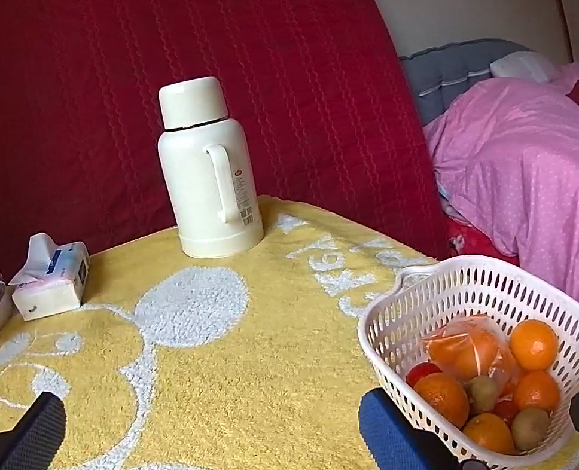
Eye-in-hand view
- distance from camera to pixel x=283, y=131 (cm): 105.7
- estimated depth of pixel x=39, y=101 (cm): 79.2
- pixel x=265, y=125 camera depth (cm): 103.8
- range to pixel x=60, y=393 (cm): 27.5
